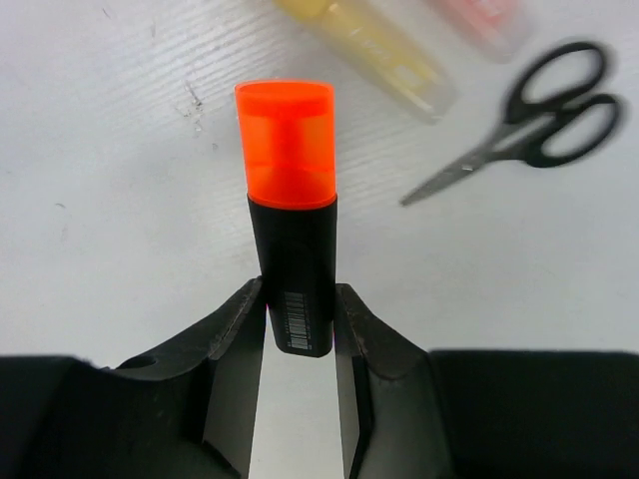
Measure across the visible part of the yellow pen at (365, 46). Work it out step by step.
Actual size ≈ 2.4 cm
Opposite edges: (352, 64), (387, 20)
Size in pixels = √((387 − 352)² + (64 − 20)²) = 56 px
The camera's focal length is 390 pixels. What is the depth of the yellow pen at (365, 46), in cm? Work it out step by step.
Distance from the camera = focal length × actual size ÷ size in pixels = 390 × 2.4 ÷ 56 = 16.7 cm
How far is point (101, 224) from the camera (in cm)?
21.6
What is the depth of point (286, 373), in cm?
27.7
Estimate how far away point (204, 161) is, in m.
0.201
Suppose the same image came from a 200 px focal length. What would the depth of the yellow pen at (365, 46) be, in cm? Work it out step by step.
Distance from the camera = focal length × actual size ÷ size in pixels = 200 × 2.4 ÷ 56 = 8.6 cm
